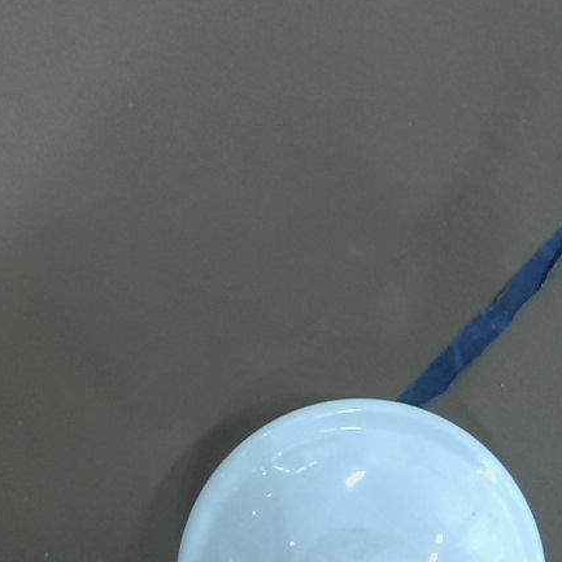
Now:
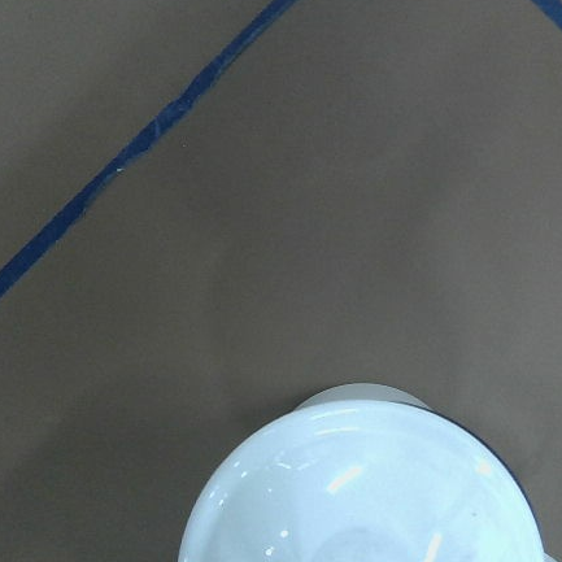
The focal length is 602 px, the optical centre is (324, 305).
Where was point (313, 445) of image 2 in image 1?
moved
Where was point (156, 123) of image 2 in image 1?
[466, 358]
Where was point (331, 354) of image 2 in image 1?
out of view
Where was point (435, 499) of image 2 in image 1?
moved
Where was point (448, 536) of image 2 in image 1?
moved
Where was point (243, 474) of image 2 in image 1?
moved
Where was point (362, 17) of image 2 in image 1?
out of view
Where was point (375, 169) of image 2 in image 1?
out of view
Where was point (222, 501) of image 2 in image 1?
moved
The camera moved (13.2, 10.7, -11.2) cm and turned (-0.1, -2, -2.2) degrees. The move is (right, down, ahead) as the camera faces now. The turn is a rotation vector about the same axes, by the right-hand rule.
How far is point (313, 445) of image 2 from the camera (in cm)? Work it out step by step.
In image 1: it moved, so can't triangulate
Estimated depth ~ 17.1 cm
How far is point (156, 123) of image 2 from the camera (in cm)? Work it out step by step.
In image 1: (466, 358)
Lens distortion: small
Corrected for the turn = (466, 358) rotated by (0.1, 2, 2.2) degrees = (486, 363)
Disparity in x = 486 - 156 = 330 px
Pixels from centre = 486 - 324 = 162 px
Depth = (focal length * move right - pixels from centre * move ahead) / disparity = (602 * 13.2 - 162 * (-11.2)) / 330 = (7946.4 - (-1814.4)) / 330 = 9760.8 / 330 = 29.6 cm
